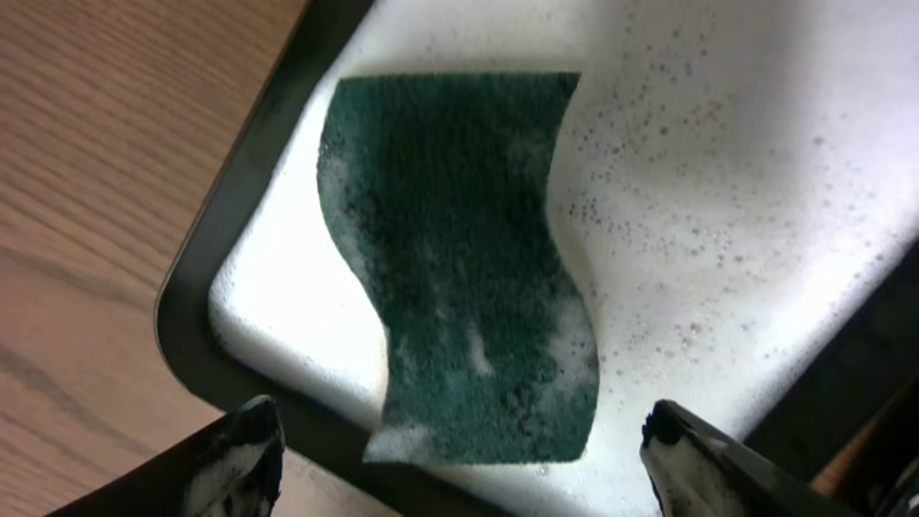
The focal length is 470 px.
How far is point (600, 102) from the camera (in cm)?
15.3
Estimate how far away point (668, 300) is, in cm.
16.4
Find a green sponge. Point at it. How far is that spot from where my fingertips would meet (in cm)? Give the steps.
Where the fingertips would meet: pixel (457, 424), depth ~ 9.5 cm
Green sponge: pixel (460, 259), depth ~ 14.5 cm
Forward = object depth - fingertip depth = 14.5 - 9.5 = 5.0 cm
Right of the fingertips ~ 0.0 cm
Down from the fingertips ~ -3.4 cm
Distance = sqrt(forward**2 + right**2 + down**2) = sqrt(5.0**2 + 0.0**2 + (-3.4)**2) = 6.0 cm
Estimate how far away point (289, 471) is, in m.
0.19
